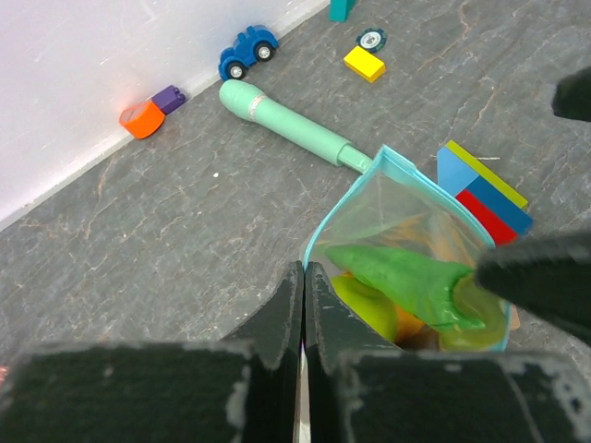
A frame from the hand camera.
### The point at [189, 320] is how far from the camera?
Estimated at 47.8 centimeters.

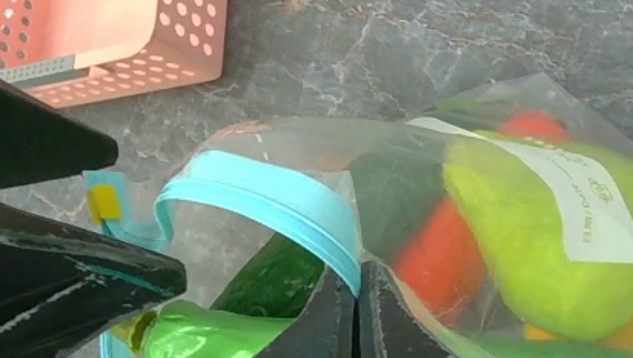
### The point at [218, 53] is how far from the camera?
Estimated at 48.0 centimeters.

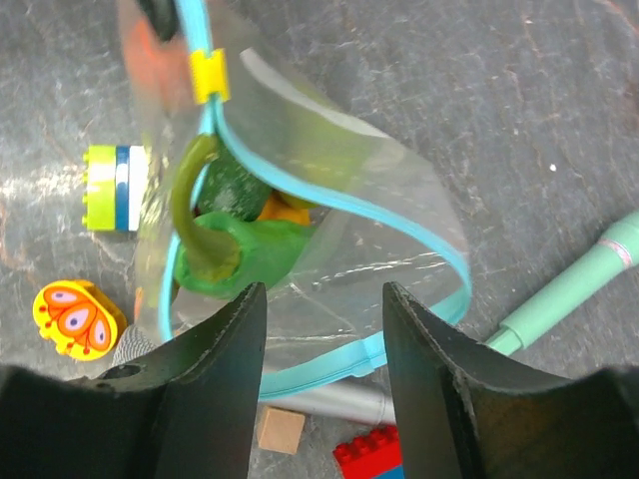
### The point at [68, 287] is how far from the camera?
Estimated at 31.3 centimeters.

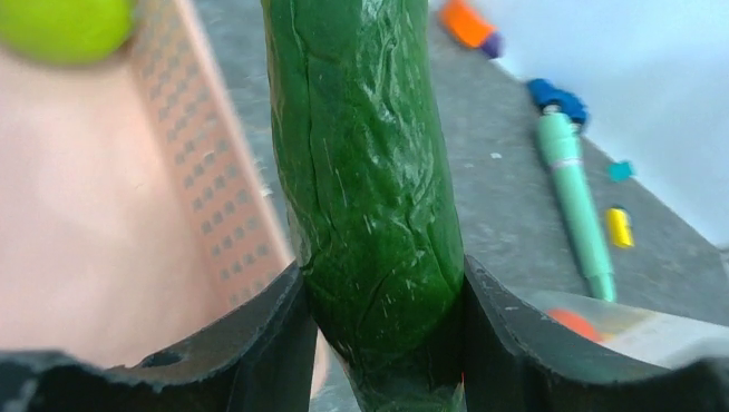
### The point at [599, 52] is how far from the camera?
Estimated at 60.2 centimeters.

